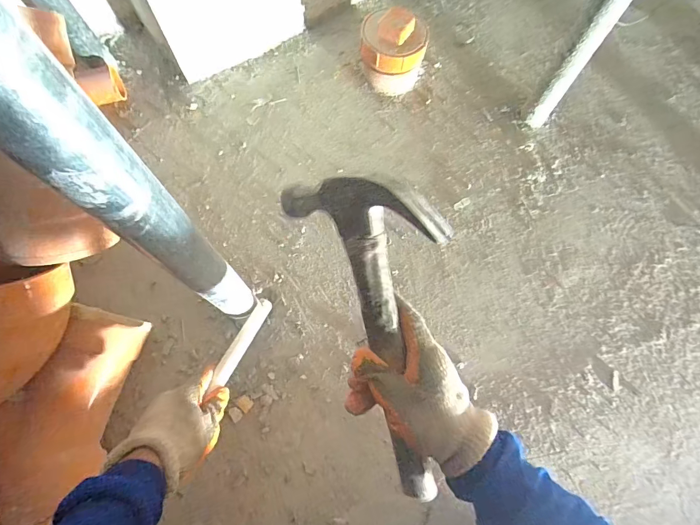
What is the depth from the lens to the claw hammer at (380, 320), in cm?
32.5
